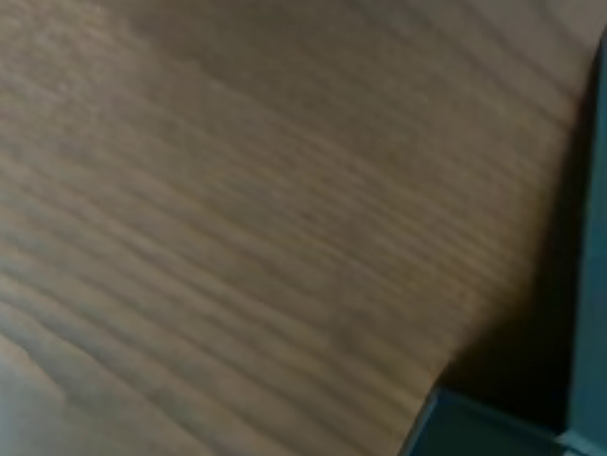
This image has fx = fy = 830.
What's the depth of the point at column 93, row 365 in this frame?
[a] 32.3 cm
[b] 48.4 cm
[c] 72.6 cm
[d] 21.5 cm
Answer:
a
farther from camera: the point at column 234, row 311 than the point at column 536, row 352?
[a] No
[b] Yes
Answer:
a
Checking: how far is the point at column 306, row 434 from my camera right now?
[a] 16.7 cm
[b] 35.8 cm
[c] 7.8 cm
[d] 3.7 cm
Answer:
b
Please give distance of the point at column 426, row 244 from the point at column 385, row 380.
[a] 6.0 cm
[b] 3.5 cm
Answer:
a
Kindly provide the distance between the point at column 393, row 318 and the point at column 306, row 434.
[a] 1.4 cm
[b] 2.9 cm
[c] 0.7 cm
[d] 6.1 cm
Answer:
d
